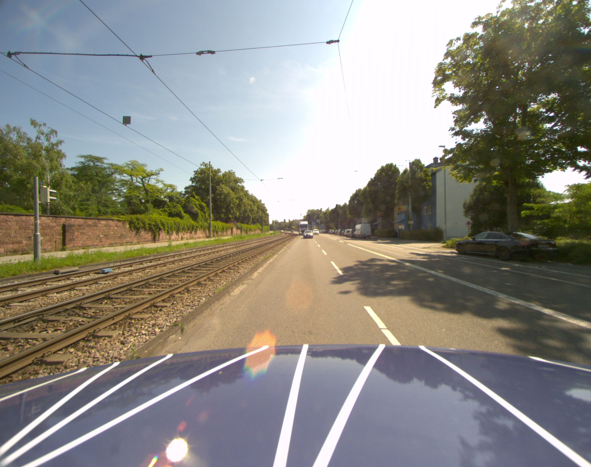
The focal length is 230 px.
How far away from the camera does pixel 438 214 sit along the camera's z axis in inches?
1180

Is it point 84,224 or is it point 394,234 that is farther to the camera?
point 394,234

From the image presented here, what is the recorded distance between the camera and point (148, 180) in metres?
48.8

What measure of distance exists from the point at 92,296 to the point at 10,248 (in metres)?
10.4

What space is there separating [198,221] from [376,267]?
27.3 m

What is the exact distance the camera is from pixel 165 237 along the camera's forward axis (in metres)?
23.8

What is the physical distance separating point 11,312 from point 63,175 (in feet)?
101

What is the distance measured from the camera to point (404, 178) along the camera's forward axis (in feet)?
102

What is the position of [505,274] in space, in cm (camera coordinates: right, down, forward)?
(747, 146, 767)

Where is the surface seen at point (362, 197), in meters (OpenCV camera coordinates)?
(16.18, -8.69, 53.22)

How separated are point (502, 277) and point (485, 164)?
329 inches

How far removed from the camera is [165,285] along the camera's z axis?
7289mm

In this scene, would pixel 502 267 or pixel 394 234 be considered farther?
pixel 394 234

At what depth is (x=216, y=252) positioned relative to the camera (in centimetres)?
1583

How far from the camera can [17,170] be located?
26231 mm

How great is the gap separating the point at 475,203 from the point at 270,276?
21.1 metres

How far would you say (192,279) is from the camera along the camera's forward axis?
8.05m

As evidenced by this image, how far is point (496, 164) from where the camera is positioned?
13192 millimetres

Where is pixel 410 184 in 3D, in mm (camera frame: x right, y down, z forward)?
(15421, -6520, 29313)

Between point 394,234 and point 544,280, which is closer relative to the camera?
point 544,280

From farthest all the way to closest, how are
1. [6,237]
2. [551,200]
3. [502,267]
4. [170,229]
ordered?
[170,229] > [551,200] > [6,237] > [502,267]

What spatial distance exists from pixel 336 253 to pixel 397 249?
623cm

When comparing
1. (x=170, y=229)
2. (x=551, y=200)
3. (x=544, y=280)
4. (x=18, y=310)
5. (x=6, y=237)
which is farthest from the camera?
(x=170, y=229)
